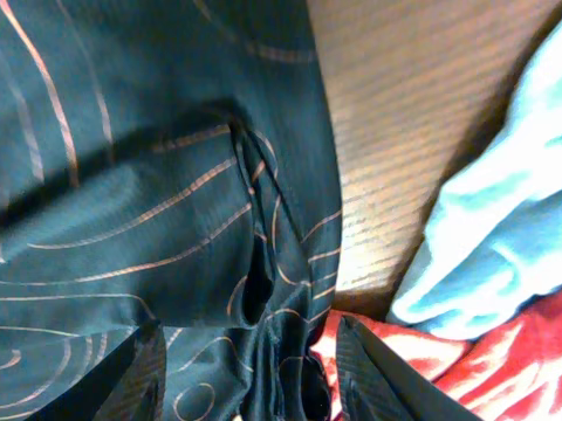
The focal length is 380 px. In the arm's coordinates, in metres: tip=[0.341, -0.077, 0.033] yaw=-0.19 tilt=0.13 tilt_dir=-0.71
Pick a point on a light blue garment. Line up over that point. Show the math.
Light blue garment: at (526, 229)
Spot straight below the gripper: (235, 256)
Error right in the picture ≈ 0.100 m
Error up in the picture ≈ 0.007 m
Picture right, in the arm's axes = (cos(yaw), sin(yaw)) = (cos(-0.19), sin(-0.19)) = (0.982, -0.189)
Picture up, in the arm's axes = (-sin(yaw), cos(yaw)) = (0.189, 0.982)
Move = error right × picture right + error up × picture up = 0.100 × (0.982, -0.189) + 0.007 × (0.189, 0.982) = (0.100, -0.012) m
New position = tip + move = (0.341, -0.077) + (0.100, -0.012) = (0.441, -0.089) m
Length of the move = √(0.100² + (-0.012)²) = 0.101 m
Lined up already (within 0.02 m)? 0.101 ≥ 0.02, so no
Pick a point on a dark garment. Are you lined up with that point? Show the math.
Dark garment: at (109, 188)
Spot straight below the gripper: (235, 256)
Error right in the picture ≈ -0.038 m
Error up in the picture ≈ 0.025 m
Picture right, in the arm's axes = (cos(yaw), sin(yaw)) = (cos(-0.19), sin(-0.19)) = (0.982, -0.189)
Picture up, in the arm's axes = (-sin(yaw), cos(yaw)) = (0.189, 0.982)
Move = error right × picture right + error up × picture up = -0.038 × (0.982, -0.189) + 0.025 × (0.189, 0.982) = (-0.033, 0.032) m
New position = tip + move = (0.341, -0.077) + (-0.033, 0.032) = (0.308, -0.045) m
Length of the move = √((-0.033)² + 0.032²) = 0.046 m
Lined up (within 0.02 m)? 0.046 ≥ 0.02, so no
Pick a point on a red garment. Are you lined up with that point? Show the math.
Red garment: at (541, 372)
Spot straight below the gripper: (235, 256)
Error right in the picture ≈ 0.115 m
Error up in the picture ≈ -0.048 m
Picture right, in the arm's axes = (cos(yaw), sin(yaw)) = (cos(-0.19), sin(-0.19)) = (0.982, -0.189)
Picture up, in the arm's axes = (-sin(yaw), cos(yaw)) = (0.189, 0.982)
Move = error right × picture right + error up × picture up = 0.115 × (0.982, -0.189) + (-0.048) × (0.189, 0.982) = (0.104, -0.069) m
New position = tip + move = (0.341, -0.077) + (0.104, -0.069) = (0.445, -0.146) m
Length of the move = √(0.104² + (-0.069)²) = 0.125 m
Lined up (within 0.02 m)? 0.125 ≥ 0.02, so no
